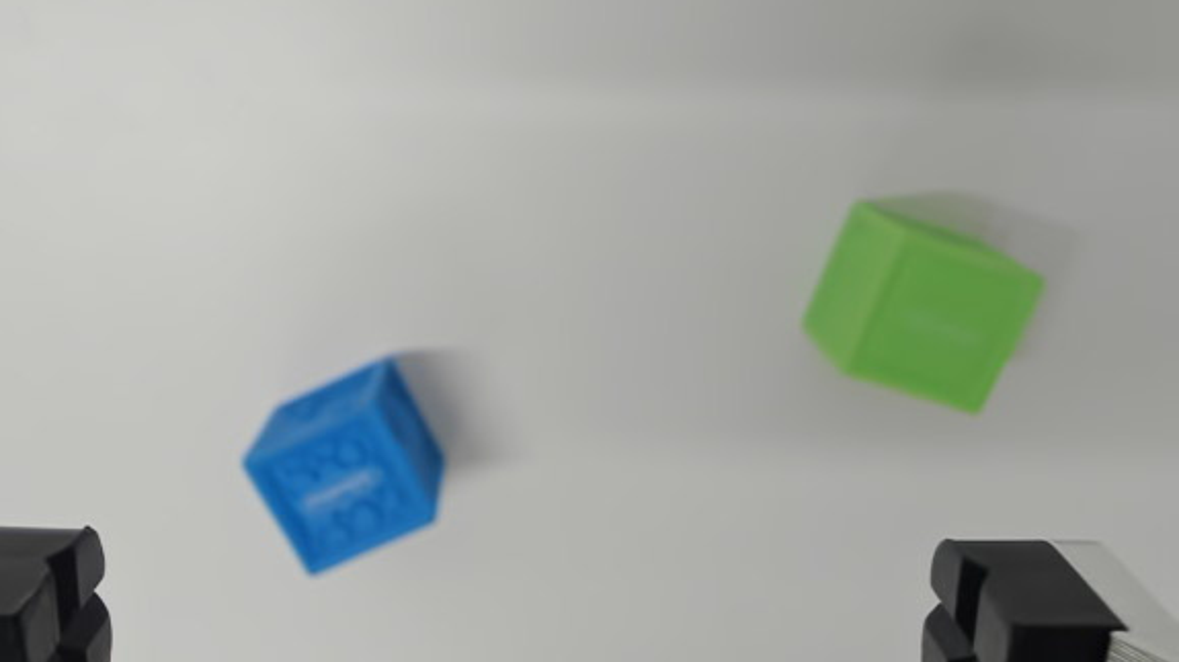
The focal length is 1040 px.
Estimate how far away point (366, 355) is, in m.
0.424
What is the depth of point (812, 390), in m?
0.428
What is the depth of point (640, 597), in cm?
45.3
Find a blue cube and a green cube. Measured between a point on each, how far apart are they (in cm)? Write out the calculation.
Blue cube: at (343, 464), depth: about 38.1 cm
Green cube: at (921, 310), depth: about 36.4 cm
Gap across the image: about 21.3 cm
Depth gap = 38.1 - 36.4 = 1.7 cm
Straight-line distance = sqrt(gap across the image^2 + depth gap^2) = sqrt(21.3^2 + 1.7^2) = 21.4 cm
